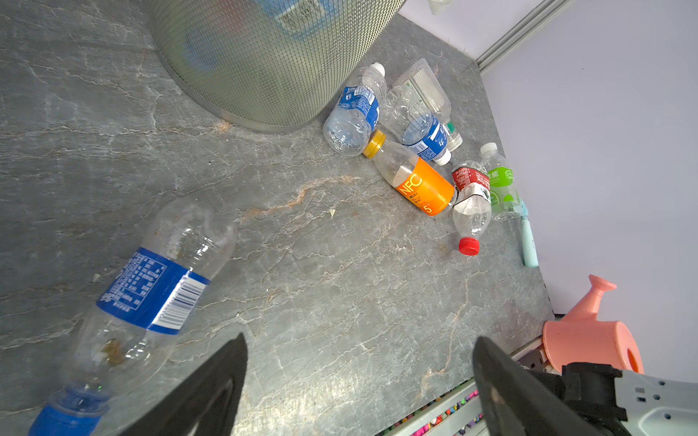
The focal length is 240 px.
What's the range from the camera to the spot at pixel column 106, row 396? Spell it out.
seventeen centimetres
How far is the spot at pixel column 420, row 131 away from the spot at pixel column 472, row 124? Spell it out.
thirty-one centimetres
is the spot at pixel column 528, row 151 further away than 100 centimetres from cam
nope
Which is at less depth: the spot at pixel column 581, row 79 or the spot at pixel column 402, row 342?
the spot at pixel column 402, row 342
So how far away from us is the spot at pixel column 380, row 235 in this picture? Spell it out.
thirty-six centimetres
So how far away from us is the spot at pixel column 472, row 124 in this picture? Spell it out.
sixty-two centimetres
